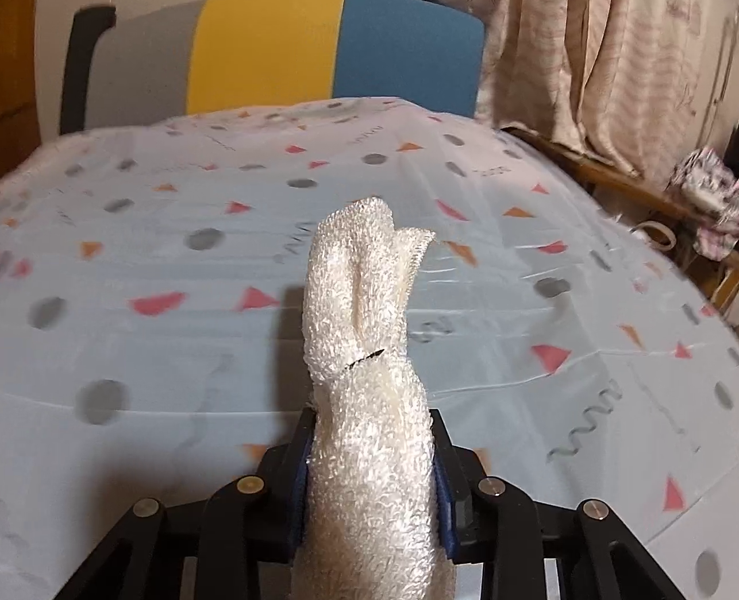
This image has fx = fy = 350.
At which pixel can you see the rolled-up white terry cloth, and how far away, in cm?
(365, 383), 10.2 cm
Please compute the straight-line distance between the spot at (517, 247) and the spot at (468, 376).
17.1 cm.
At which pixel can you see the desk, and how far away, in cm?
(487, 326), 21.9 cm
